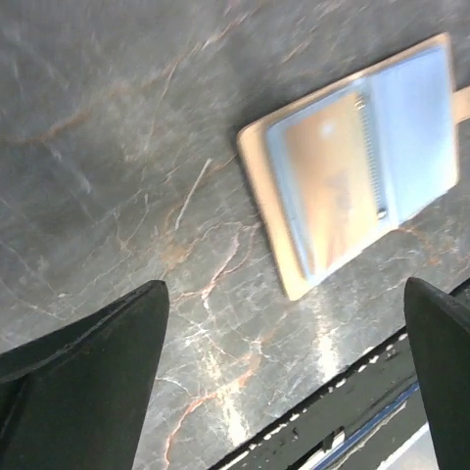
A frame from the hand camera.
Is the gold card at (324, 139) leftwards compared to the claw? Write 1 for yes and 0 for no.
0

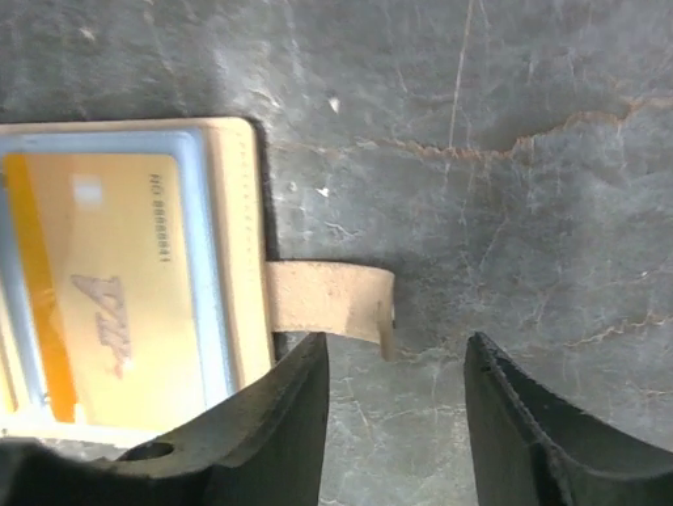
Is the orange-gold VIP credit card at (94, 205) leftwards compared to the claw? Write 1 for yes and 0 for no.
1

